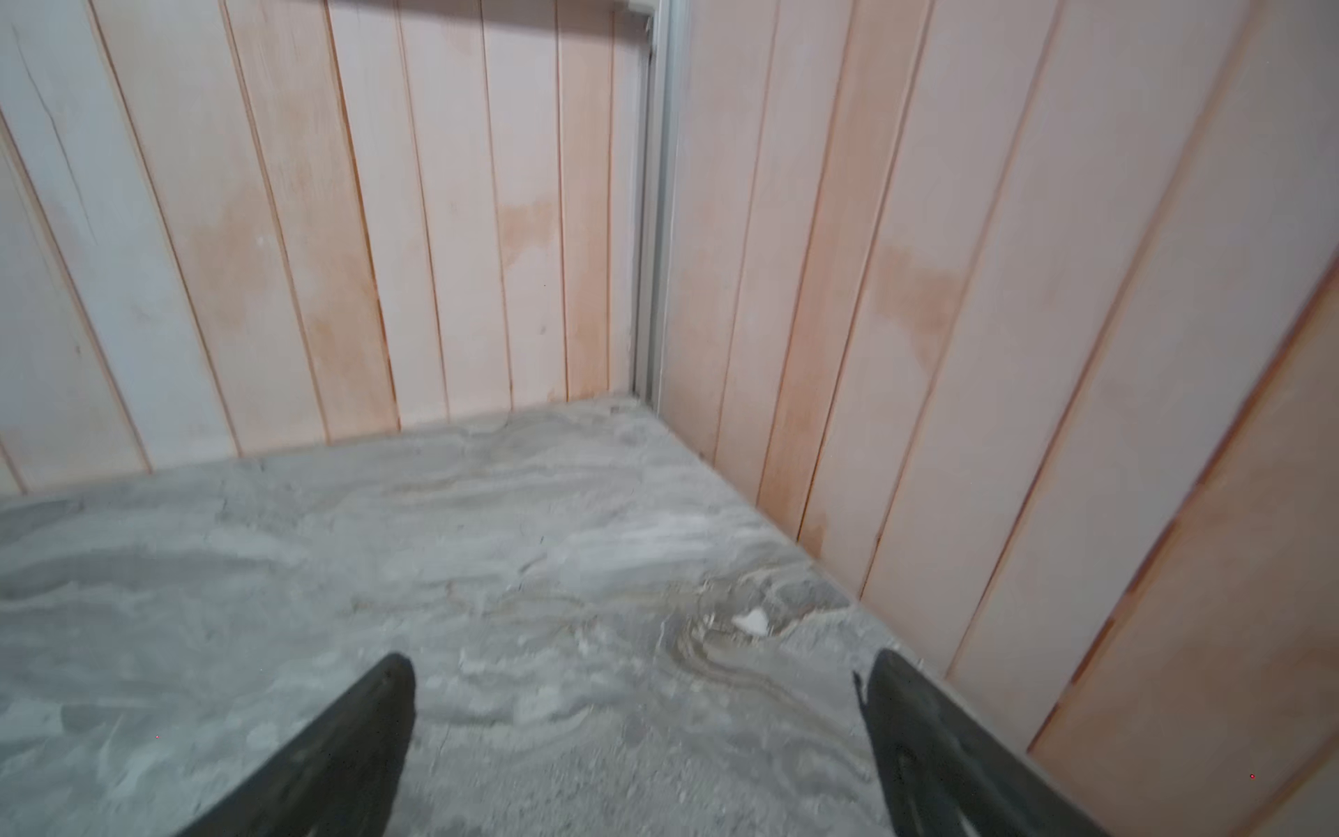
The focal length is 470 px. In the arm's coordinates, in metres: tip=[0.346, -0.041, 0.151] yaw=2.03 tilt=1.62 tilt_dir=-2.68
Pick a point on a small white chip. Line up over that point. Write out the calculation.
Small white chip: pixel (751, 621)
Spot straight below the gripper: below the image
Gap right in the image ≈ 0.075 m
Gap up in the image ≈ 0.146 m
Image right, in the arm's axes = (cos(yaw), sin(yaw)) = (cos(2.03), sin(2.03)) = (-0.443, 0.896)
Image up, in the arm's axes = (-sin(yaw), cos(yaw)) = (-0.896, -0.443)
Move = gap right * image right + gap up * image up = 0.075 * (-0.443, 0.896) + 0.146 * (-0.896, -0.443) = (-0.164, 0.003) m
Goal = tip + move = (0.346, -0.041) + (-0.164, 0.003) = (0.182, -0.038) m
Distance to move = sqrt((-0.164)^2 + 0.003^2) = 0.164 m
Already lined up (within 0.02 m)? 0.164 >= 0.02, so no
